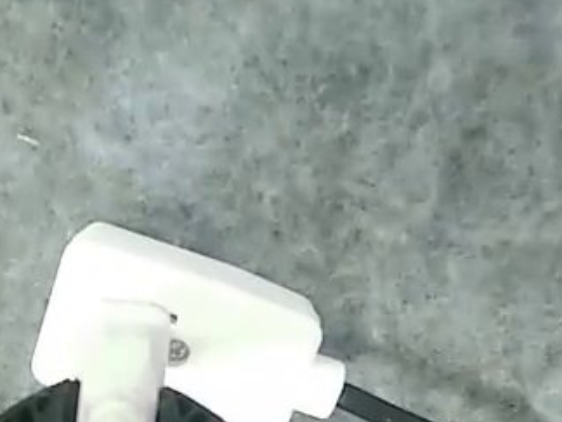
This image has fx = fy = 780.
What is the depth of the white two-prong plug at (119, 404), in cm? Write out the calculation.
Physical size ~ 1.2 cm
Edges: (81, 400), (155, 408)
Size in pixels = sqrt((155 - 81)**2 + (408 - 400)**2) = 74 px
Depth = focal length * physical size / size in pixels = 780 * 1.2 / 74 = 12.6 cm
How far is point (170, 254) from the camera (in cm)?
14.9
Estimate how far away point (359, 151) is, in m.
0.148
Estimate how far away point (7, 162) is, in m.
0.153
